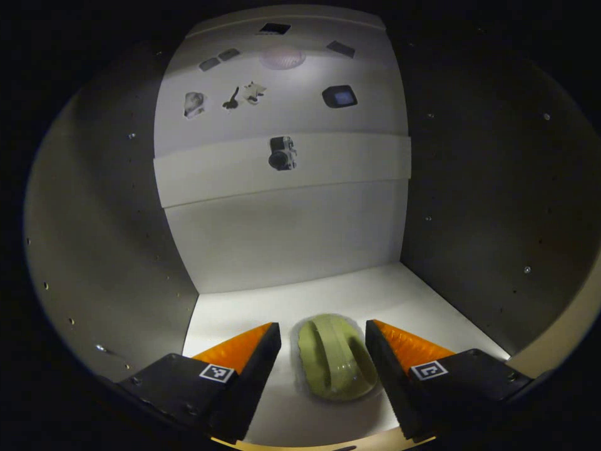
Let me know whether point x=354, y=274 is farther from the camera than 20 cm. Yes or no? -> Yes
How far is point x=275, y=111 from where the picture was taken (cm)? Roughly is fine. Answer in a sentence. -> From the lens, point x=275, y=111 is about 21 cm away.
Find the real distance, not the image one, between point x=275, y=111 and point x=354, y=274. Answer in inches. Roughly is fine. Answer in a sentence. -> Point x=275, y=111 and point x=354, y=274 sit about 12 in from each other.
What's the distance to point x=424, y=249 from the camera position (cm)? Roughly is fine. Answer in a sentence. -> Point x=424, y=249 sits 26 cm from the camera.
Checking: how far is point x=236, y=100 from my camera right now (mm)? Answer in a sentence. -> The distance from the camera to point x=236, y=100 is 200 mm.
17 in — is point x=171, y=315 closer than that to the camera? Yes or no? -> Yes
